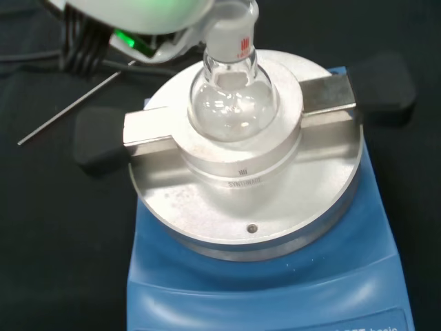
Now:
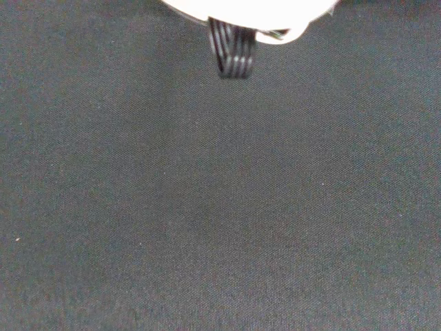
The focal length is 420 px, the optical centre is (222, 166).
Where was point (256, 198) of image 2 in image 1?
out of view
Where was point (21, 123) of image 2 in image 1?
out of view
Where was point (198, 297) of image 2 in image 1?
out of view
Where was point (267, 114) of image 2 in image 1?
out of view
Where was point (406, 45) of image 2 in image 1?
out of view
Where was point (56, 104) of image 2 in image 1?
out of view
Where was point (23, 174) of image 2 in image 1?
out of view
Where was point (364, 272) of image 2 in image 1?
out of view
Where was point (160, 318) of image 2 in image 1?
out of view
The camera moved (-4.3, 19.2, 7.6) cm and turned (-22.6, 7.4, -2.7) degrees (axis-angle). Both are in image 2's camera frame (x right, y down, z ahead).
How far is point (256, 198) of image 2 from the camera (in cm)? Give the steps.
Same point in image 1: out of view, so can't triangulate
Depth ≈ 20.1 cm
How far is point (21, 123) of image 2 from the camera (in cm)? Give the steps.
Same point in image 1: out of view, so can't triangulate
Depth ≈ 20.9 cm
